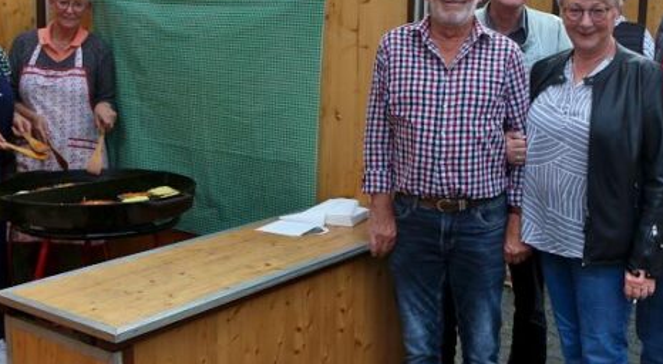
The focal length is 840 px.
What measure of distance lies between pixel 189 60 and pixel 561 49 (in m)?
1.85

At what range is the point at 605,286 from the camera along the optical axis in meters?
2.70

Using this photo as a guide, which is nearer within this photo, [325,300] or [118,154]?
[325,300]

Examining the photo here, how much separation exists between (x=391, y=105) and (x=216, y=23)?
4.80 ft

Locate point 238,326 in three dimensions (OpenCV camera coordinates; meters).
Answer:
(-0.29, 0.45, 2.63)

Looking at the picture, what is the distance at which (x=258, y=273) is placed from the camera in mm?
2752

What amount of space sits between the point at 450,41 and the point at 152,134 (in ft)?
6.76

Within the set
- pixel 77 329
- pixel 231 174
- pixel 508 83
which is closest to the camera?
pixel 77 329

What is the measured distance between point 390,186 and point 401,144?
169 mm

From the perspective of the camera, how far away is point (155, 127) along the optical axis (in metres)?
4.34

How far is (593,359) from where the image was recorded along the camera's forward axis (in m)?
2.78

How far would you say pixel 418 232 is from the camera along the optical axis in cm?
287

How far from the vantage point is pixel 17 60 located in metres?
4.23

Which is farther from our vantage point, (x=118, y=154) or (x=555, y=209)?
(x=118, y=154)

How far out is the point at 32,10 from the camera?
474cm

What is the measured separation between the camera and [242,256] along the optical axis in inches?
116

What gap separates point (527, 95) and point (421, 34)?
0.41m

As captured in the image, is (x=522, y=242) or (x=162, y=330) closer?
(x=162, y=330)

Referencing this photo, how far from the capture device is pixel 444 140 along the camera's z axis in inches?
108

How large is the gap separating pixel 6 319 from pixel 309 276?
962mm

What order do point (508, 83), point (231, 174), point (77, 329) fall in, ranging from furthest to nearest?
1. point (231, 174)
2. point (508, 83)
3. point (77, 329)

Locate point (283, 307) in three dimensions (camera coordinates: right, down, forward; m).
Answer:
(-0.16, 0.42, 2.80)

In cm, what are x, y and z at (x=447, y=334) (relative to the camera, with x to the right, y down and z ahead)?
(46, 61, 336)
